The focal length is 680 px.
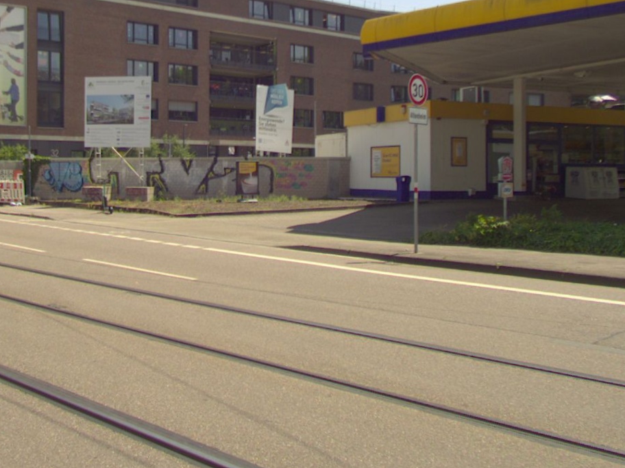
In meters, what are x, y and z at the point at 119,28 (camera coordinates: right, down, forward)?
(-14.57, -15.24, 49.60)

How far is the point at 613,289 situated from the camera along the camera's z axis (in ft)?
33.1

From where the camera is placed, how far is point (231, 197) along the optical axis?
29393 millimetres

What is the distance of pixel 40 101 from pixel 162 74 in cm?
987

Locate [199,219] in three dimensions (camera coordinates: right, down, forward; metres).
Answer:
(-3.58, -0.43, 21.41)

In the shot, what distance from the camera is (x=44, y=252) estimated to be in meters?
11.9

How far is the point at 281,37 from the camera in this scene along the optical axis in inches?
2390

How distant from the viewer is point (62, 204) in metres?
27.5

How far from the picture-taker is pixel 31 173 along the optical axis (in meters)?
29.6

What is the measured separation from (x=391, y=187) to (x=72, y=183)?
14.0 m

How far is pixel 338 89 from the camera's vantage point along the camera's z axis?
6603 cm

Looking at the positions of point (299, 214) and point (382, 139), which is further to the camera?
point (382, 139)

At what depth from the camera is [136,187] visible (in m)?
28.1

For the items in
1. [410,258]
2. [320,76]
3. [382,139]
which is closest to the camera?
[410,258]

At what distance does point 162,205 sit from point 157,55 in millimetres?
31675

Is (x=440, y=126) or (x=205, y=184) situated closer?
(x=440, y=126)

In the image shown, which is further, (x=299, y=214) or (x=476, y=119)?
(x=476, y=119)

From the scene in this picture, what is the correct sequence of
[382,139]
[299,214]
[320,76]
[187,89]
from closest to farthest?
[299,214]
[382,139]
[187,89]
[320,76]

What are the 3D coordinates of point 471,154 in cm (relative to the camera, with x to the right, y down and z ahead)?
(570, -290, 2649)

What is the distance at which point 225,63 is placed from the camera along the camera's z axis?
5681 cm

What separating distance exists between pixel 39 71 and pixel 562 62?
35.4 m

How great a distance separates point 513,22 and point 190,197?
642 inches

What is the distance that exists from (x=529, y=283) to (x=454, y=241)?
5230 mm
